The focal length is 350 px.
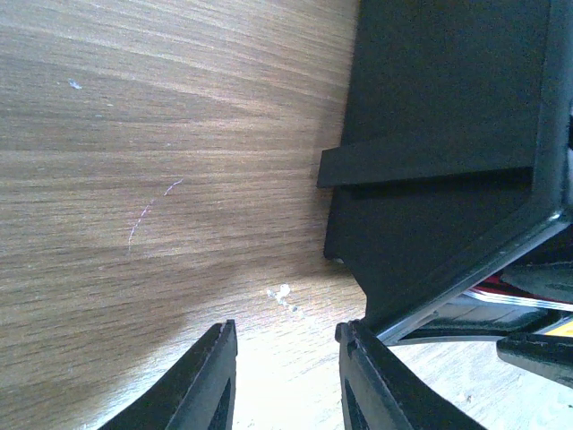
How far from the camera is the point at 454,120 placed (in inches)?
3.46

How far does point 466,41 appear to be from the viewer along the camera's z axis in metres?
0.090

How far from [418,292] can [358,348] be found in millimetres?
21

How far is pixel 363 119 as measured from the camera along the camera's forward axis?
12.4 centimetres

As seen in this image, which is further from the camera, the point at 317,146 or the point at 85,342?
the point at 317,146

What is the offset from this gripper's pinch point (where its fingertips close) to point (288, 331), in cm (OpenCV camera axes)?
(0.1, 0.6, 3.1)

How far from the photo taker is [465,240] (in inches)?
3.11

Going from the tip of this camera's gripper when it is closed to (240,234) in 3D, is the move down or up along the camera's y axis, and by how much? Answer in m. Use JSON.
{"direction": "up", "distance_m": 0.029}

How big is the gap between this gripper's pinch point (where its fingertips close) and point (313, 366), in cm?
4.4

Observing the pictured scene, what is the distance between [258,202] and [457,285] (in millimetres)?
65

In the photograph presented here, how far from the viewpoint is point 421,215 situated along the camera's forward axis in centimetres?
9.2

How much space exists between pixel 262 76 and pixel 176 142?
0.039m

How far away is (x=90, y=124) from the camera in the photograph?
0.090m

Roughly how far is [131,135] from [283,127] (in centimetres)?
5.1

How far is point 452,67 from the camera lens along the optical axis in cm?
9.3

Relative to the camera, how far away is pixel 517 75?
77 mm

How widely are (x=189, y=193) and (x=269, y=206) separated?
28 millimetres

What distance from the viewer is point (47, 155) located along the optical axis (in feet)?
0.278

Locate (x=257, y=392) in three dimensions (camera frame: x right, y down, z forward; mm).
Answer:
(-9, 59, 119)

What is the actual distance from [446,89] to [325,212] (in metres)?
0.060

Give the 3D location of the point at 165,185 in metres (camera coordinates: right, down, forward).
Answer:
(-0.035, -0.009, 0.101)

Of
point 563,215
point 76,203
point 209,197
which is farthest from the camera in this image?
point 209,197

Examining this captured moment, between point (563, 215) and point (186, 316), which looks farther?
point (186, 316)

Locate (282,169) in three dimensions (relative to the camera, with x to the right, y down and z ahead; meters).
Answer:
(-0.001, -0.017, 0.124)

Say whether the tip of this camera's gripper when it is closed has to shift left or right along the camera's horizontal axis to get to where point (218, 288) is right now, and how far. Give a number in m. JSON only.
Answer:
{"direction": "left", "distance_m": 0.022}

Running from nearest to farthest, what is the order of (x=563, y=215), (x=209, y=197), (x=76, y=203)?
(x=563, y=215) < (x=76, y=203) < (x=209, y=197)

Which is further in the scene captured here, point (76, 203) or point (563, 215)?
point (76, 203)
